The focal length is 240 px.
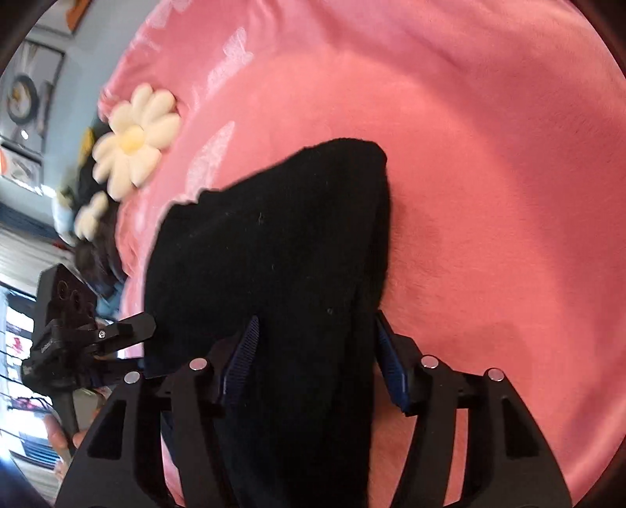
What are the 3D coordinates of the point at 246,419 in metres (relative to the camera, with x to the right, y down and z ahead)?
(-0.036, 0.089, 0.104)

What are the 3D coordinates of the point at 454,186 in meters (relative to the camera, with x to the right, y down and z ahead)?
(0.074, -0.036, 0.109)

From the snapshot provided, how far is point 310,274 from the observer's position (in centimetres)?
12.1

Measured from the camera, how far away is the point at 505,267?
0.084 meters

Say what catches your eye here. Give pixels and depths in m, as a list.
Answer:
- daisy cushion (133, 141): 0.719 m

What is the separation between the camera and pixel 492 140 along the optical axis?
0.334 feet

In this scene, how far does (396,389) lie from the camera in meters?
0.073

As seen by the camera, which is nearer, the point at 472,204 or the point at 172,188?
the point at 472,204

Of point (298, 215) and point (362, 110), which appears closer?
point (298, 215)

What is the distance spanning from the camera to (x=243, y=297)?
13.3cm

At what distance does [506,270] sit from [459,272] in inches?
0.95

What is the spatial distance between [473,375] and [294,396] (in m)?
0.080

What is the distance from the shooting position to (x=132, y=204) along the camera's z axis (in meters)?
0.713

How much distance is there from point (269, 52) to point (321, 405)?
0.548 metres

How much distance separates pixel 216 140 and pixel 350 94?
19.0cm

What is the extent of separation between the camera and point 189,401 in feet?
0.181

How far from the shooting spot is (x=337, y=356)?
102mm

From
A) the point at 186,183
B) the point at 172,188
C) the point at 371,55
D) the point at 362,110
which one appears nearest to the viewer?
the point at 362,110
